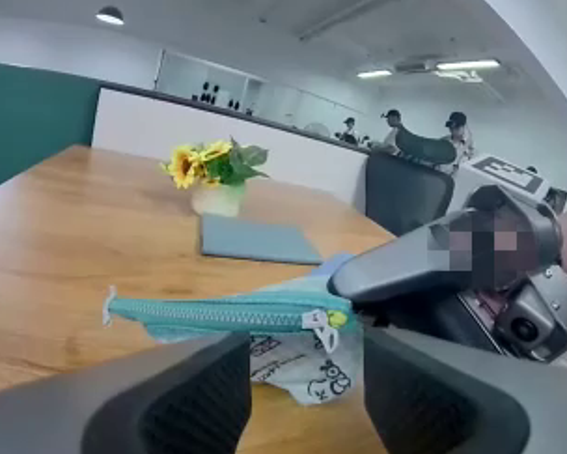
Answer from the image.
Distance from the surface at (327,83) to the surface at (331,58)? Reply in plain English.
approx 0.49m

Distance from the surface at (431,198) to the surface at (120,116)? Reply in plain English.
approx 1.37m

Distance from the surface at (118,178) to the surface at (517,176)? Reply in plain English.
approx 0.77m

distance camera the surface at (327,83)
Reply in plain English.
I'd say 4.86m.

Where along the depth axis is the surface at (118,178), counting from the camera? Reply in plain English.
That's 0.65m.

